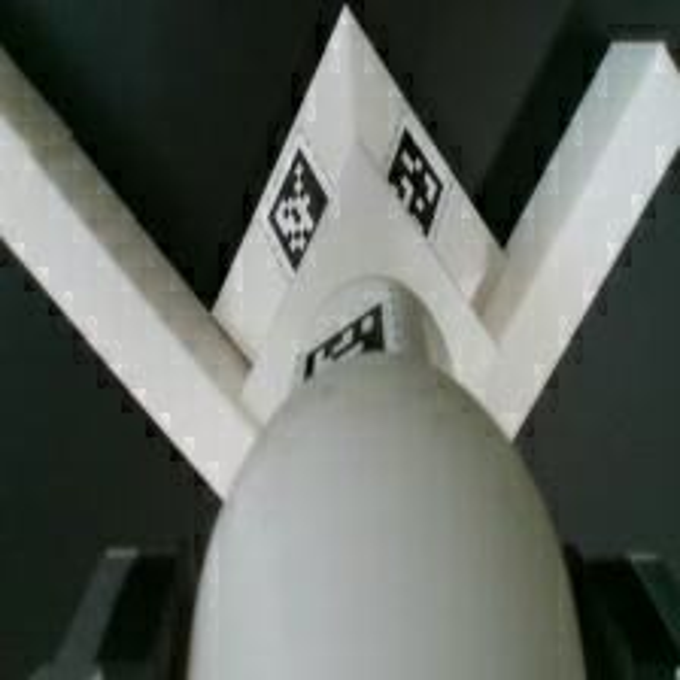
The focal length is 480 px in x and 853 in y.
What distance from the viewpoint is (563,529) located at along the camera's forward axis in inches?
9.07

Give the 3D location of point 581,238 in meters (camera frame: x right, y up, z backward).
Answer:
(0.085, 0.019, -0.173)

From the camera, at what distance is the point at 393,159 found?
17.8 cm

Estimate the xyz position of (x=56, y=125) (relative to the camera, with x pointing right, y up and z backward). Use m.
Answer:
(-0.107, 0.044, -0.179)

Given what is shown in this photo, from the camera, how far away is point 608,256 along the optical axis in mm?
174

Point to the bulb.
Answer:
[380,502]

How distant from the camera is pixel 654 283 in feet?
0.689

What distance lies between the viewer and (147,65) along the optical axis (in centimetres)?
18.3

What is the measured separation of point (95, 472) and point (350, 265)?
141 mm

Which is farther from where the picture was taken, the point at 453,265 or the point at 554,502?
the point at 554,502

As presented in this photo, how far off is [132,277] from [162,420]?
0.031 metres

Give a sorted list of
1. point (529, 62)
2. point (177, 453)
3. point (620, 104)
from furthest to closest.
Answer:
1. point (177, 453)
2. point (529, 62)
3. point (620, 104)

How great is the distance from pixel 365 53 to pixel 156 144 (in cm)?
8.4

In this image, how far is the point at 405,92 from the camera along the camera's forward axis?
7.48 inches

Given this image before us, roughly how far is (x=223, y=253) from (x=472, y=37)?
0.363ft

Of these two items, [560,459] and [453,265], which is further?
[560,459]

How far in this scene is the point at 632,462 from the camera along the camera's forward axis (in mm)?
226

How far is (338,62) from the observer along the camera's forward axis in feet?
0.578
